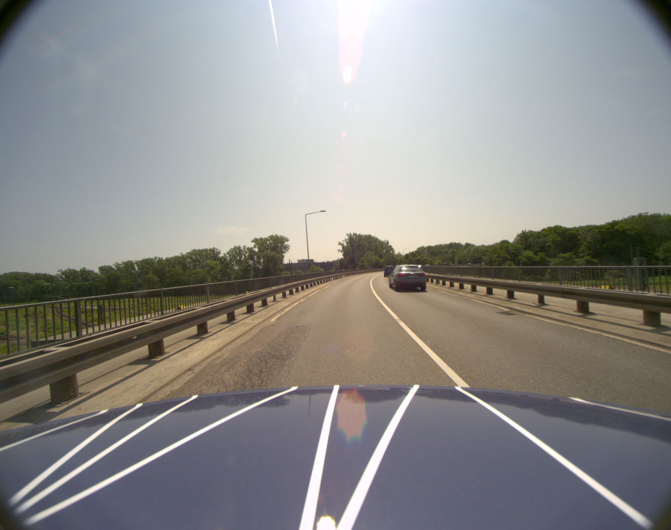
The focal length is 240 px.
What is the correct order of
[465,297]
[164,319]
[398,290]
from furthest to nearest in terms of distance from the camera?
[398,290] → [465,297] → [164,319]

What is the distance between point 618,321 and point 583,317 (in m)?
0.77

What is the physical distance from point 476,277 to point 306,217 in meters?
20.2

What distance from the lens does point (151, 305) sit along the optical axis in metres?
7.28

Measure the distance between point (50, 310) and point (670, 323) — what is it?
455 inches

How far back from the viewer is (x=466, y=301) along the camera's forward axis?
10232 mm

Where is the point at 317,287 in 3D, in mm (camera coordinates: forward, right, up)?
(19217, -1561, -1586)

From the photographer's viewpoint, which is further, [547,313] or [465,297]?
[465,297]

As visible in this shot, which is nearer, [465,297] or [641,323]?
[641,323]

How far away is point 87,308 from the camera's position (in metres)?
5.50

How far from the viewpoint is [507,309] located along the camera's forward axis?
26.4ft

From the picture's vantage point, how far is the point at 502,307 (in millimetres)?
8468

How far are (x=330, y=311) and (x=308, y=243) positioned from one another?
71.5 feet

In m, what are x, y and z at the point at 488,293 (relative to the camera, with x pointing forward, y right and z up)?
(9.82, 6.34, -1.09)

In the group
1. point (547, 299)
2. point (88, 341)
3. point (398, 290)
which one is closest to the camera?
point (88, 341)

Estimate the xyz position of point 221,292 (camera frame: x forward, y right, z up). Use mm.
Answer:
(11257, -5500, -1181)

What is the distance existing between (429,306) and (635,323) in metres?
5.22

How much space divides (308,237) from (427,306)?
21954 mm

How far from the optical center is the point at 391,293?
14.5m

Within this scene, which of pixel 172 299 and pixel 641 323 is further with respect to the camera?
pixel 172 299

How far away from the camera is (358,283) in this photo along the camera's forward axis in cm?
2425

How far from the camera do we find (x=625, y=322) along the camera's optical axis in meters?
5.73

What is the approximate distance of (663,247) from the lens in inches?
3078
